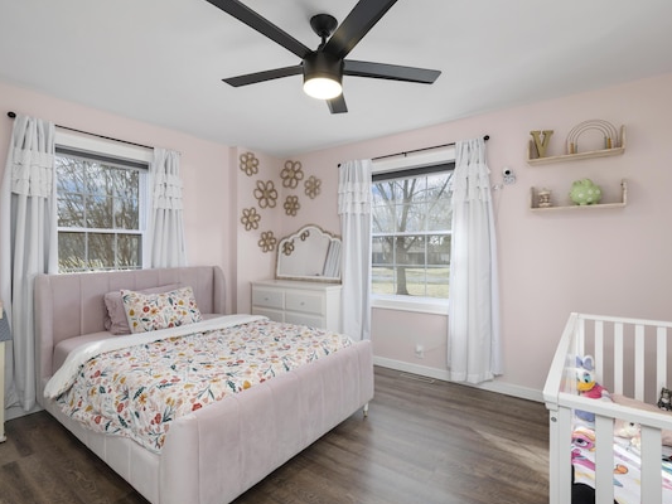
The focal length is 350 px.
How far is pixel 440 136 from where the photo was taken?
3380 millimetres

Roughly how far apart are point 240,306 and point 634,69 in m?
4.24

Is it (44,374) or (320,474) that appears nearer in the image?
(320,474)

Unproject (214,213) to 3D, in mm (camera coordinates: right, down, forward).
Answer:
(-1369, -446, 4116)

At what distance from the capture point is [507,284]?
9.95 ft

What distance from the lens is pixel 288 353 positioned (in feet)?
7.60

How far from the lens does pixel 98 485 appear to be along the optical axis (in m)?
2.00

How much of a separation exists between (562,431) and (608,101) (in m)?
2.64

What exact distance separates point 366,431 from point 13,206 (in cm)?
309

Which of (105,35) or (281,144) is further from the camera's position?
(281,144)

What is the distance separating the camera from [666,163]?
7.63ft

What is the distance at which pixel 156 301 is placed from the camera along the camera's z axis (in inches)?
118

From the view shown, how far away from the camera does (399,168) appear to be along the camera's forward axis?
3675 millimetres

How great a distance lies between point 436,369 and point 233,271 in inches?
99.2

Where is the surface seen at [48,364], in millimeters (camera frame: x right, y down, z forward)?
(-2092, 823, 2733)

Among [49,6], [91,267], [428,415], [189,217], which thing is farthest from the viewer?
[189,217]

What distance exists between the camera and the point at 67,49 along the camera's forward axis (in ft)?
7.37

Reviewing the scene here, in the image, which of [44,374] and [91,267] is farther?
[91,267]

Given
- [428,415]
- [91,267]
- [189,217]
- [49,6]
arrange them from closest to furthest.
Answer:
[49,6] → [428,415] → [91,267] → [189,217]

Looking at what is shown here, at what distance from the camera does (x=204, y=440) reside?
161cm

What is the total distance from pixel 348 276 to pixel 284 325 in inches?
42.8

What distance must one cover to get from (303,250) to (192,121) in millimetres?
1865

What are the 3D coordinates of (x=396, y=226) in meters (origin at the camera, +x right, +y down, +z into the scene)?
(0.68, -0.29, 3.82)
